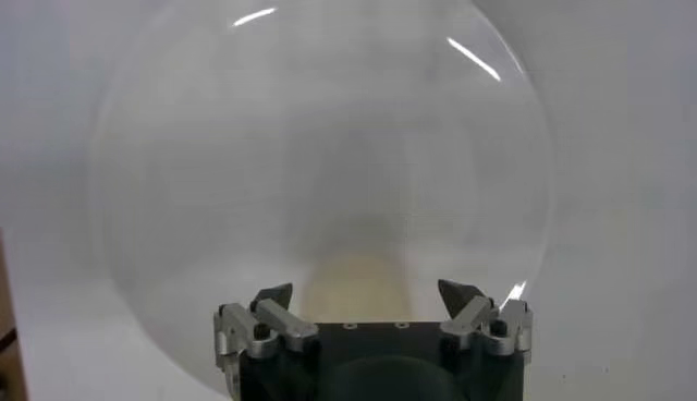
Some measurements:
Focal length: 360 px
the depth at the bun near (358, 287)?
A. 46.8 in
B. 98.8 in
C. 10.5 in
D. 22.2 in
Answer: C. 10.5 in
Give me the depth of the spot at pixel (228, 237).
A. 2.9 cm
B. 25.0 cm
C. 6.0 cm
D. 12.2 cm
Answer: B. 25.0 cm
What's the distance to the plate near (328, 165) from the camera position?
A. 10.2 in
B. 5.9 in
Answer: A. 10.2 in
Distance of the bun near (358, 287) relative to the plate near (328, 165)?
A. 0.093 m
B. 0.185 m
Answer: A. 0.093 m
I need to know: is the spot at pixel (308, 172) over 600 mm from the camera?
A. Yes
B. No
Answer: B. No
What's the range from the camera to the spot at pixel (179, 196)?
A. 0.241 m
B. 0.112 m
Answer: A. 0.241 m
